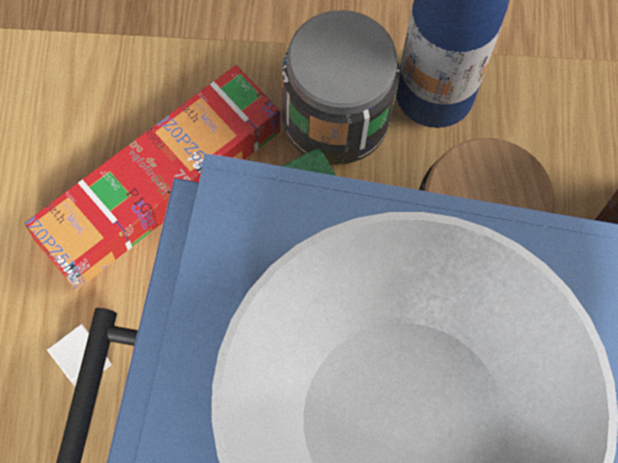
From where the camera is, is the spot at (237,346) the more distant one compared to the box at (148,175)? (yes/no) -> no
Would you say the jar at (339,86) sits under 41 centimeters away from the camera? (yes/no) -> no
How much distance lies between the jar at (339,86) and the spot at (588,379), point to point (centimeters)? A rough figure will do. -> 39 centimeters
Depth check: is the spot at (373,414) in front of the spot at (502,46) from the camera's point of view? (yes/no) -> yes
